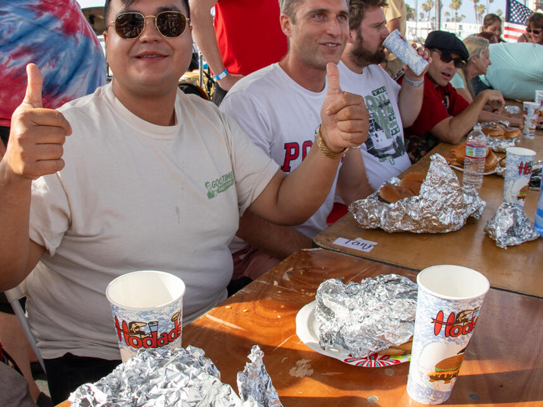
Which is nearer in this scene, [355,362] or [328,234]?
[355,362]

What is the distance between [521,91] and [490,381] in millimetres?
4527

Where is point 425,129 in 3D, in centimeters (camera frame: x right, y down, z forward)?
(96, -48, 374)

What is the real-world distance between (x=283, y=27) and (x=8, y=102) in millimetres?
1271

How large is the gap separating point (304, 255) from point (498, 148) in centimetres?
186

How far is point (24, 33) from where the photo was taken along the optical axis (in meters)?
2.30

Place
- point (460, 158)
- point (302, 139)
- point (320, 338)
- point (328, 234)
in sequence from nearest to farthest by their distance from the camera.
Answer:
point (320, 338)
point (328, 234)
point (302, 139)
point (460, 158)

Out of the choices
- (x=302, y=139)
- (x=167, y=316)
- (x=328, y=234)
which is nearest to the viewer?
(x=167, y=316)

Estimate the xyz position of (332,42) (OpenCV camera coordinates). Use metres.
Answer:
(0.26, -0.70, 2.49)

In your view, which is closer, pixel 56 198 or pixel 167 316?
pixel 167 316

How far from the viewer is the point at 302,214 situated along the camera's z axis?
1914 mm

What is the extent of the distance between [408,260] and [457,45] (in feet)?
8.73

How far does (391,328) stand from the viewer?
117 cm

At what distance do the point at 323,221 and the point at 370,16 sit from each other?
1192 mm

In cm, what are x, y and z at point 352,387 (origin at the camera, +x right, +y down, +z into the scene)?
(15, 34, 116)

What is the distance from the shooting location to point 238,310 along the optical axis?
139 centimetres

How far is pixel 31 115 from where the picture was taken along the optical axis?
46.6 inches

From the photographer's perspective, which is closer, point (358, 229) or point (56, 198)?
point (56, 198)

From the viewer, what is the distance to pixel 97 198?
5.16ft

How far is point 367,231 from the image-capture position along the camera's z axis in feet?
6.33

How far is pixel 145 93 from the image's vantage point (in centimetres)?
166

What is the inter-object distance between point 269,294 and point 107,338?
505mm

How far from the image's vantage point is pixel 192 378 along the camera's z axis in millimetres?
786
